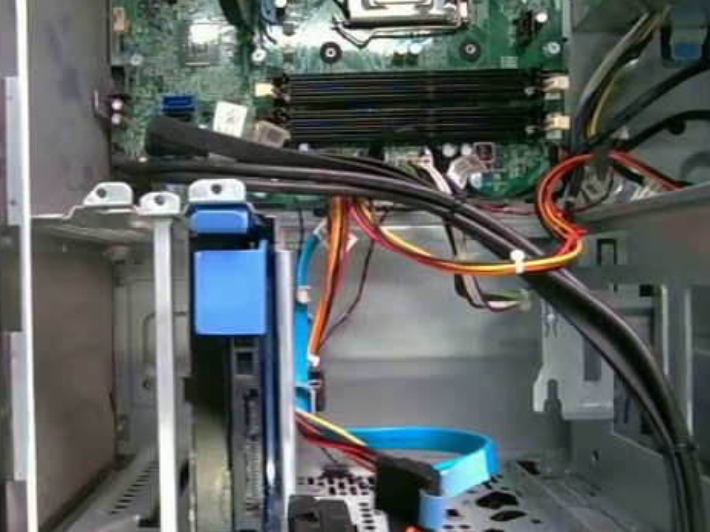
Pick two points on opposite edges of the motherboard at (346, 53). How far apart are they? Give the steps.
True size ≈ 24.1 cm
Endpoints: (112, 53), (562, 53)
Apparent size = 562 - 112 = 450 px
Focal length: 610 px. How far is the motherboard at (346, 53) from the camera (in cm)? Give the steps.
Distance = focal length * true size / apparent size = 610 * 24.1 / 450 = 32.7 cm
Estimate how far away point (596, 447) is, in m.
0.300
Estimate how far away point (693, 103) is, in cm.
32.8
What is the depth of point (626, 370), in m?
0.217
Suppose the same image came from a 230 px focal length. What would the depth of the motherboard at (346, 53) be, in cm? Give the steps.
Distance = focal length * true size / apparent size = 230 * 24.1 / 450 = 12.3 cm
